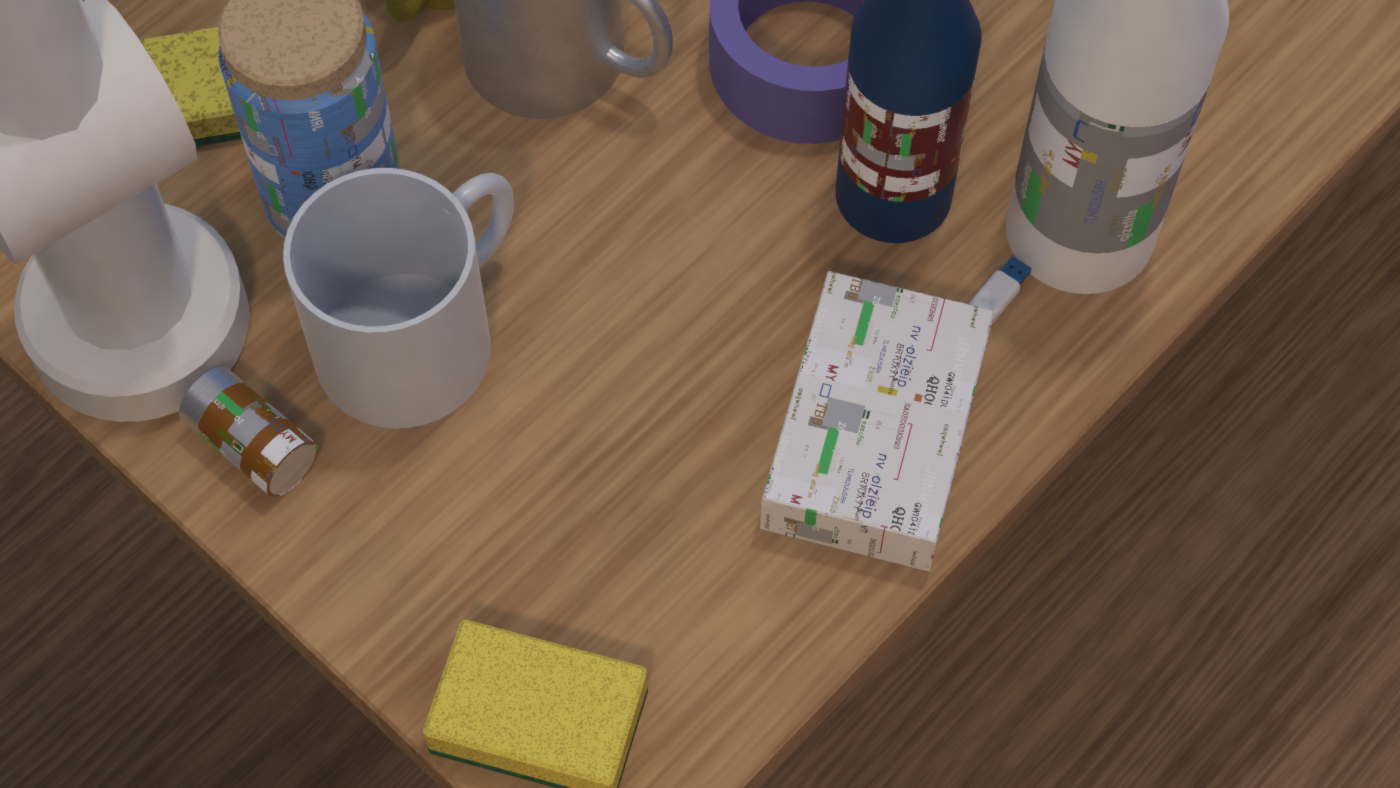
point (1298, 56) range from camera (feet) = 4.1
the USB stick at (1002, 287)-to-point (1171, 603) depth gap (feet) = 3.1
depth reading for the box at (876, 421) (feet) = 3.7
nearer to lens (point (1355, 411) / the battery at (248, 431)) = battery at (248, 431)
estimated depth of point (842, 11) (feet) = 4.1
